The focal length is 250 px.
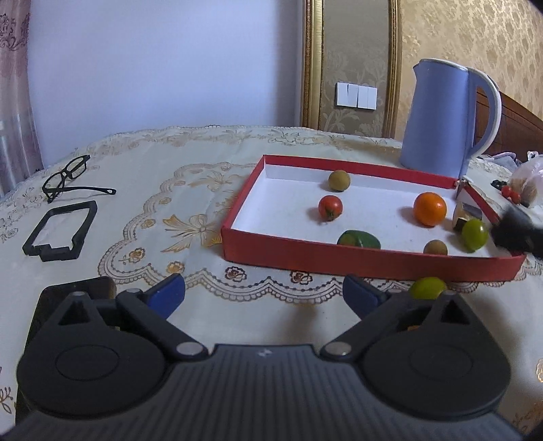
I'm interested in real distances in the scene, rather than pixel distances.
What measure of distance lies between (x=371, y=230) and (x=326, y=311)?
0.122 meters

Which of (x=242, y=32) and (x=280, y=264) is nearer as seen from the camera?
(x=280, y=264)

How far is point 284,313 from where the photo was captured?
16.7 centimetres

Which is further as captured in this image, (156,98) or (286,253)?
(156,98)

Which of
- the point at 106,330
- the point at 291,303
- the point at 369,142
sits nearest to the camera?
the point at 106,330

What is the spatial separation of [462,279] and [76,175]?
60.5 cm

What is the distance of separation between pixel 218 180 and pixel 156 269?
18.6cm

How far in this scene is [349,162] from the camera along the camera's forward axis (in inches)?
13.09

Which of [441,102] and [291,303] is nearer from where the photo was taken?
[291,303]

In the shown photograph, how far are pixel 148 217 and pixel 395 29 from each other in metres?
1.065

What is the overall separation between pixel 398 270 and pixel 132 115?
1.042m

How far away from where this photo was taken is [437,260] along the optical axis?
0.166m

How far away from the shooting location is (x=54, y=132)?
0.822 meters

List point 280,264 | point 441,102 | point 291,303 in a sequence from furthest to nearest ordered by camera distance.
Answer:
1. point 441,102
2. point 280,264
3. point 291,303

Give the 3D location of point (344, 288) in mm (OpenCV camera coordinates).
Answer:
(44, 41, 132)

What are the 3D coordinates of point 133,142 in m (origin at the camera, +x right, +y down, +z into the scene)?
(-0.328, -0.181, 0.557)

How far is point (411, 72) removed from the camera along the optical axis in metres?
0.832

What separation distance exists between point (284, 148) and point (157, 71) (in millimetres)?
688

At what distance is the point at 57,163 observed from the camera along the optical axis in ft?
1.548

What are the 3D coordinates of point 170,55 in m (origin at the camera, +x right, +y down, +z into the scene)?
(-0.358, -0.609, 0.775)

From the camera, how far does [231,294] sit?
18.0cm

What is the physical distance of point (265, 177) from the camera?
35.6cm

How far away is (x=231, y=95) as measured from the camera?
2.907ft
